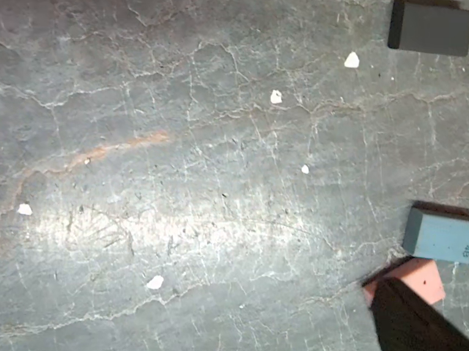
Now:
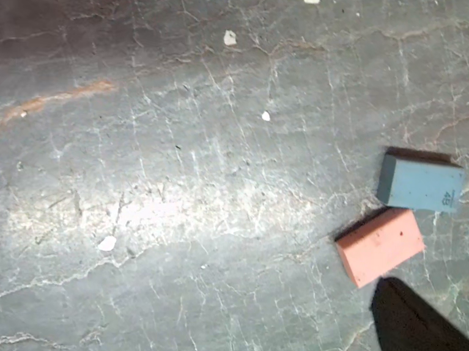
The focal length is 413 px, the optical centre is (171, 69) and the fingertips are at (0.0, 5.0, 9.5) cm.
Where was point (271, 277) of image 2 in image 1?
[302, 318]
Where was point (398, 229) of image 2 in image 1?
[422, 278]
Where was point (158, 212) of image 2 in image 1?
[203, 255]
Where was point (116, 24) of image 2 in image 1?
[175, 82]
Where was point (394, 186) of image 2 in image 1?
[419, 238]
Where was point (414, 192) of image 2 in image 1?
[438, 244]
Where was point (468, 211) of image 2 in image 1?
out of view
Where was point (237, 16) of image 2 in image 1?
[284, 77]
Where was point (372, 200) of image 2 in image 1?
[398, 249]
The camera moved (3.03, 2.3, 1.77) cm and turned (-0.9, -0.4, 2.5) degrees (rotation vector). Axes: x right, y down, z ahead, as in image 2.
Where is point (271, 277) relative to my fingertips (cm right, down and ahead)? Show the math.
Match in image 1: (302, 318)
Lens distortion: small
Without the rotation = (302, 318) rotated by (0.9, 0.4, -2.5) degrees = (314, 304)
Parallax in x = 314 - 271 = 43 px
Pixels from centre = 314 - 171 = 143 px
Depth = (focal length * move right - pixels from centre * move ahead) / parallax = (413 * 3.03 - 143 * 1.77) / 43 = (1251.39 - 253.11) / 43 = 998.28 / 43 = 23.2 cm
Right of the camera ~ 5.6 cm
Down from the camera ~ 11.0 cm
From the fingertips = (right, down, depth) - fingertips = (5.6, 11.0, 23.2) - (0.0, 5.0, 9.5) = (5.6, 6.0, 13.7) cm
Is that point where the fingertips would close? no
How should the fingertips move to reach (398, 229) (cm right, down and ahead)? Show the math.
Match in image 1: (422, 278)
Lens distortion: small
Without the rotation = (422, 278) rotated by (0.9, 0.4, -2.5) degrees = (433, 260)
Parallax in x = 433 - 398 = 35 px
Pixels from centre = 433 - 171 = 262 px
Depth = (focal length * move right - pixels from centre * move ahead) / parallax = (413 * 3.03 - 262 * 1.77) / 35 = (1251.39 - 463.74) / 35 = 787.65 / 35 = 22.5 cm
Right of the camera ~ 12.4 cm
Down from the camera ~ 8.2 cm
From the fingertips = (right, down, depth) - fingertips = (12.4, 8.2, 22.5) - (0.0, 5.0, 9.5) = (12.4, 3.2, 13.0) cm
Is that point where the fingertips would close? no
